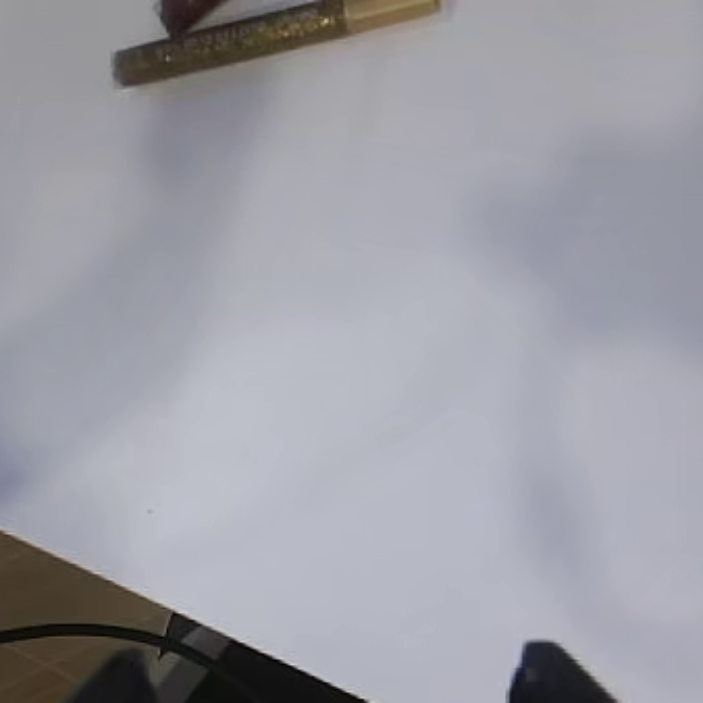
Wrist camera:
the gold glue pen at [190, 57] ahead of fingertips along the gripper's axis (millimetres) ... 316
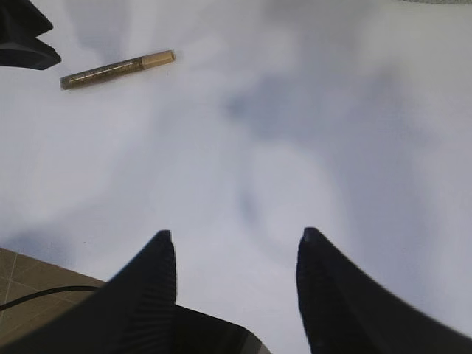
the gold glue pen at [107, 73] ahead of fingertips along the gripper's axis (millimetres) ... 294
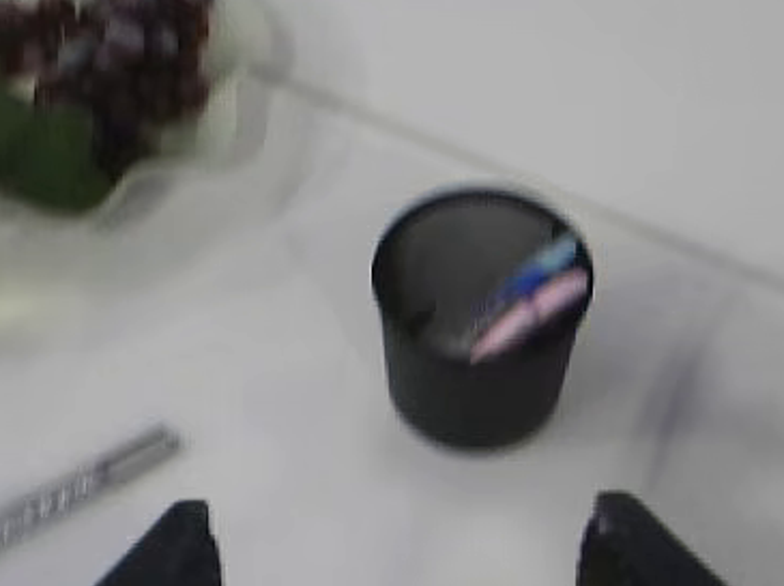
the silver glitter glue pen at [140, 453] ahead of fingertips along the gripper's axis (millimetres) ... 293
